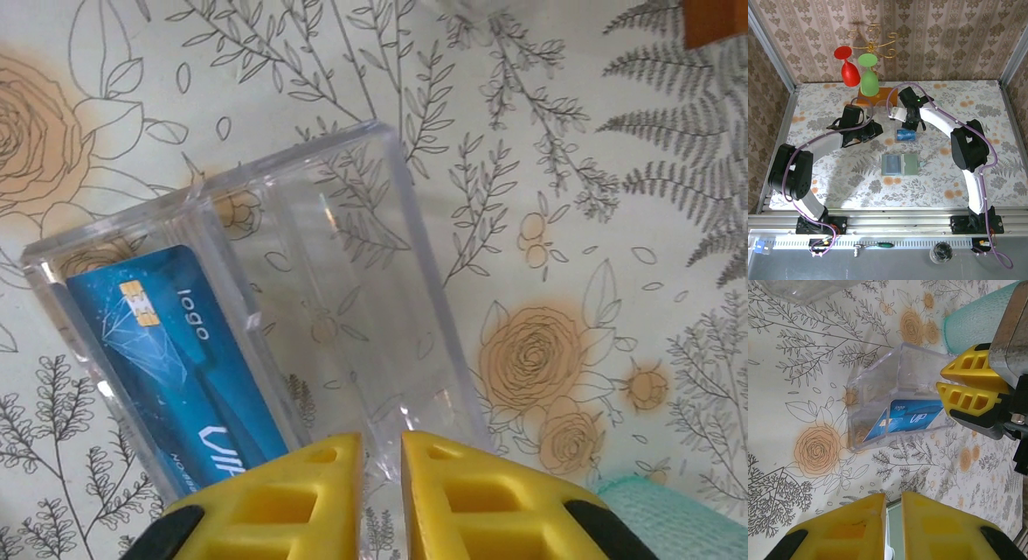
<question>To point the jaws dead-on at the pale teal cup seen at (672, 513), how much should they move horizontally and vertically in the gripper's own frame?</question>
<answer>right: 0.102 m / down: 0.068 m</answer>
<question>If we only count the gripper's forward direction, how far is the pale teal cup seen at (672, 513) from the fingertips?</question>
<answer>0.037 m</answer>
